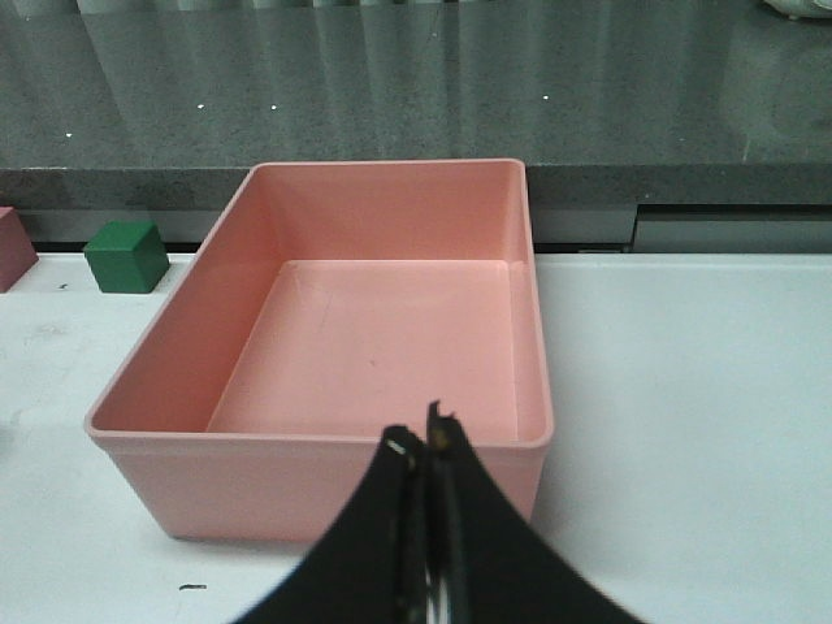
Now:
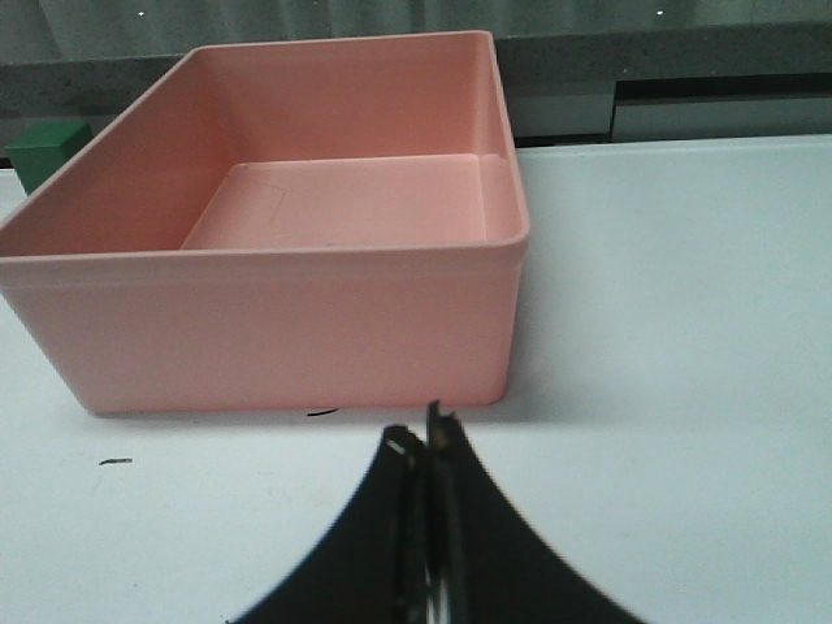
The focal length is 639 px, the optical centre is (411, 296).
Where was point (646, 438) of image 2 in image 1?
[650, 593]
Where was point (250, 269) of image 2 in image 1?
[316, 450]
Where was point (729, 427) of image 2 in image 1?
[723, 585]
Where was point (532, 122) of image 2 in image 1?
[556, 231]
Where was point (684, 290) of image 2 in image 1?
[692, 431]
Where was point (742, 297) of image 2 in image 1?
[744, 442]
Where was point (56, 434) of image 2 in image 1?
[140, 555]
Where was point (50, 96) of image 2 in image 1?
[121, 197]
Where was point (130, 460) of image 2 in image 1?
[205, 587]
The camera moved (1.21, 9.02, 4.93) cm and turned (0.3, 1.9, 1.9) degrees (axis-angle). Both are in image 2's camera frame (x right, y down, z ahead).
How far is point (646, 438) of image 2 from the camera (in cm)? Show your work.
In image 1: (650, 593)
Lens distortion: small
Corrected for the turn = (650, 593) rotated by (-0.3, -1.9, -1.9) degrees = (636, 586)
Disparity in y = 586 - 438 = 148 px
Pixels from centre = 586 - 296 = 290 px
Depth = (focal length * move down - pixels from centre * move ahead) / disparity = (639 * 9.02 - 290 * 4.93) / 148 = (5763.78 - 1429.7) / 148 = 4334.08 / 148 = 29.3 cm
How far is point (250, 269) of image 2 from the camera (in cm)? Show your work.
In image 1: (316, 450)
Lens distortion: small
Corrected for the turn = (316, 450) rotated by (-0.3, -1.9, -1.9) degrees = (299, 458)
Disparity in y = 458 - 269 = 189 px
Pixels from centre = 458 - 296 = 162 px
Depth = (focal length * move down - pixels from centre * move ahead) / disparity = (639 * 9.02 - 162 * 4.93) / 189 = (5763.78 - 798.66) / 189 = 4965.12 / 189 = 26.3 cm
